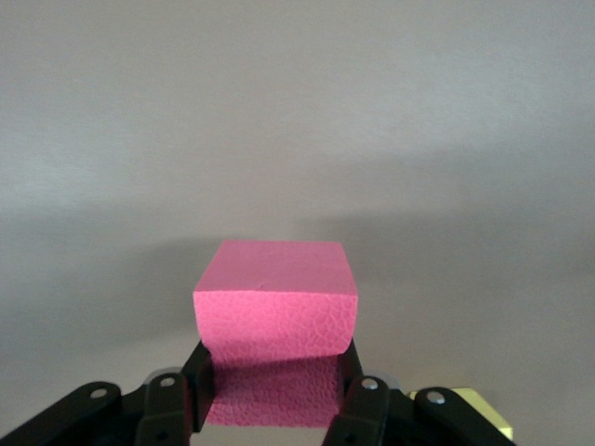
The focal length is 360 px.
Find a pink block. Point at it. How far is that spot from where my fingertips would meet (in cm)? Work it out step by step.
Where the fingertips would meet: at (277, 363), depth ≈ 16.4 cm
Pink block: at (275, 302), depth ≈ 12.9 cm
Ahead = object depth - fingertip depth = 12.9 - 16.4 = -3.5 cm
Right of the fingertips ≈ 0.1 cm
Down from the fingertips ≈ -3.5 cm
Distance = √(ahead² + right² + down²) = √((-3.5)² + 0.1² + (-3.5)²) = 5.0 cm
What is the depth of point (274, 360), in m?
0.135
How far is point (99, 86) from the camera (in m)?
0.271
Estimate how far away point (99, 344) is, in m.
0.302
